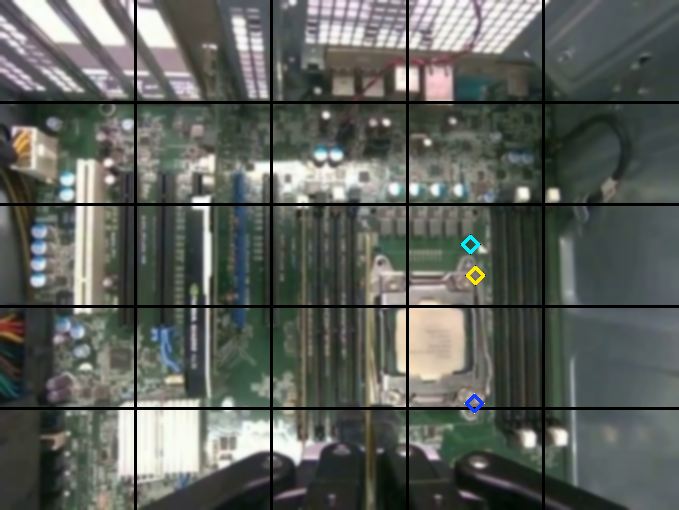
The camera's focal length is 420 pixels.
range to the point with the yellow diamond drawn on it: 0.265 metres.
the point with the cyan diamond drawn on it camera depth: 0.268 metres.
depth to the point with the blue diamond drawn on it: 0.260 metres.
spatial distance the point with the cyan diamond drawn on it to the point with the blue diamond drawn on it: 0.099 metres.
